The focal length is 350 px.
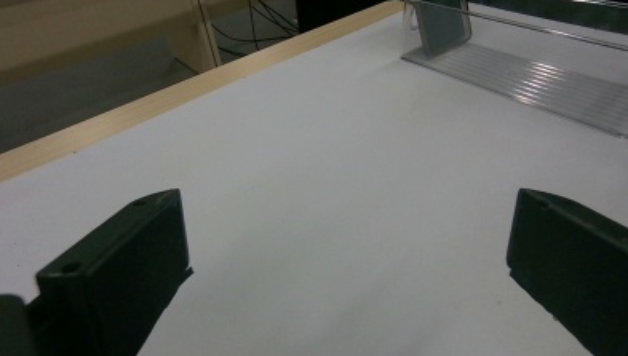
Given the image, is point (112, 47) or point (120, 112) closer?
point (120, 112)

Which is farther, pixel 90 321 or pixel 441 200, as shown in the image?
pixel 441 200

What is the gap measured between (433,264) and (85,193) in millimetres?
285

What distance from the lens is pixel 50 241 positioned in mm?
259

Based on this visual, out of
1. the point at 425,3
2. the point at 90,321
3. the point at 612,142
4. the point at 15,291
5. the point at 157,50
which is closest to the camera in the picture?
the point at 90,321

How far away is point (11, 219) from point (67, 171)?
0.059 meters

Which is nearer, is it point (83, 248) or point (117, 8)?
point (83, 248)

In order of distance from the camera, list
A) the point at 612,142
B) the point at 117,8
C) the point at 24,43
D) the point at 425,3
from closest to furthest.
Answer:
the point at 612,142 → the point at 425,3 → the point at 24,43 → the point at 117,8

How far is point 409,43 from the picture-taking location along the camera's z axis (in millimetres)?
423

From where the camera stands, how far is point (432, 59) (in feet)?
1.366

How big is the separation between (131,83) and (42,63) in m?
0.578

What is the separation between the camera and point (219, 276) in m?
0.228

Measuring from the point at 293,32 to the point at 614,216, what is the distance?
183.8cm

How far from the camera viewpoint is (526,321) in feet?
0.633

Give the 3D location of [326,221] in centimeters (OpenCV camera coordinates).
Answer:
(0.9, 3.2, 25.7)

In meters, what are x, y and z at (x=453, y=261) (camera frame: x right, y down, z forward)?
(0.091, 0.054, 0.225)

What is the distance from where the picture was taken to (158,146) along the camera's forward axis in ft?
1.113

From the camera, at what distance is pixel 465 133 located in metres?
0.321

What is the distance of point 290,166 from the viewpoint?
30.4 cm

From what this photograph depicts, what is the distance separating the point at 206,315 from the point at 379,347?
10.3cm

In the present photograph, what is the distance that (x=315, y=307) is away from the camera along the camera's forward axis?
208 millimetres

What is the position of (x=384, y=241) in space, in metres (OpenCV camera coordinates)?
(0.049, 0.044, 0.240)

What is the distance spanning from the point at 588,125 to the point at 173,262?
37.5 cm
